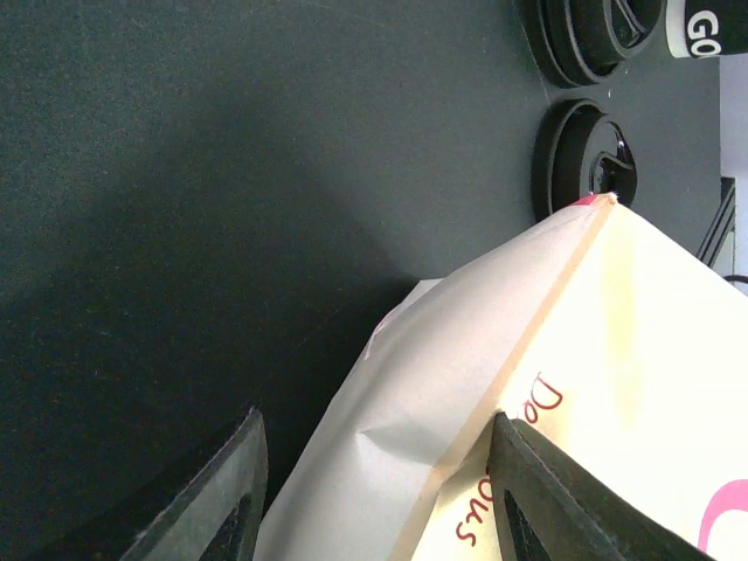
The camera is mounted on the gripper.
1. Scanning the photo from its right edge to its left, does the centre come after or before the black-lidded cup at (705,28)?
after
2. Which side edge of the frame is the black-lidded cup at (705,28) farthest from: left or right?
left
